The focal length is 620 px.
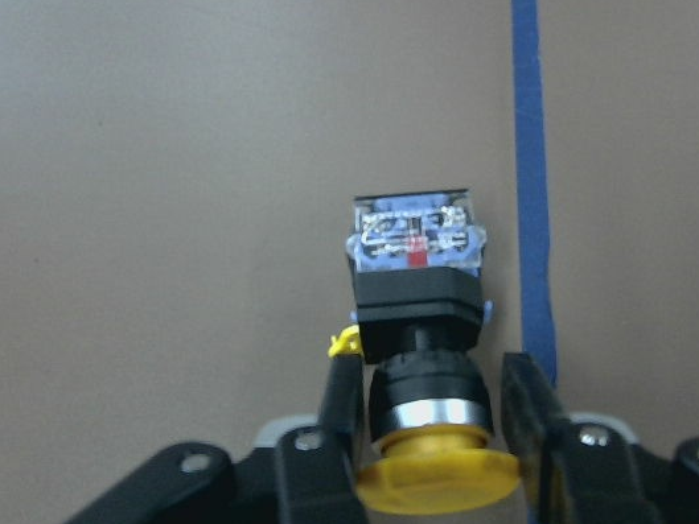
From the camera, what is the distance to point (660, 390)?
17.0 centimetres

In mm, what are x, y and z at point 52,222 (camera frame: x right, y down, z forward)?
(-97, -13, 209)

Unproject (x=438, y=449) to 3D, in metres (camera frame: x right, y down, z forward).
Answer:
(0.019, 0.041, 0.134)

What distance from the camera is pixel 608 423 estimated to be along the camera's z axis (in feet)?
0.392

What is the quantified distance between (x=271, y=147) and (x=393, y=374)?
0.332 feet

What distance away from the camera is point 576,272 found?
0.606 feet

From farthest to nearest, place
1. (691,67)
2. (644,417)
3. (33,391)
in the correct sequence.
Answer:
(691,67), (33,391), (644,417)

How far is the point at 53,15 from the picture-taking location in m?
0.245

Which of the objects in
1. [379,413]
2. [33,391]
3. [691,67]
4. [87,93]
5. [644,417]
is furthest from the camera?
[87,93]

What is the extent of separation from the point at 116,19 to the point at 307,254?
127 millimetres

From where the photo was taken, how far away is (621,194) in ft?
0.633

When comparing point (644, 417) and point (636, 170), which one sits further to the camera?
point (636, 170)

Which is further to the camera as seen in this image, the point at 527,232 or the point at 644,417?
the point at 527,232

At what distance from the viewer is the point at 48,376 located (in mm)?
190

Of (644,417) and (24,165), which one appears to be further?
(24,165)

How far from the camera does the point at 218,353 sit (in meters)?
0.187

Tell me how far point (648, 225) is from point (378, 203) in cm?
8.8

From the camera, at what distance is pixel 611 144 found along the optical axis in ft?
0.656

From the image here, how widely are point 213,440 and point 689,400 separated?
134 mm

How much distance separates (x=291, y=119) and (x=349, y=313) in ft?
0.243

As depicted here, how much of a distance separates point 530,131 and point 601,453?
0.417 ft

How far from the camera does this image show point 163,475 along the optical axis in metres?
0.105

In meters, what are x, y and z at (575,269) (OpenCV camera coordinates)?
(0.069, 0.002, 0.185)
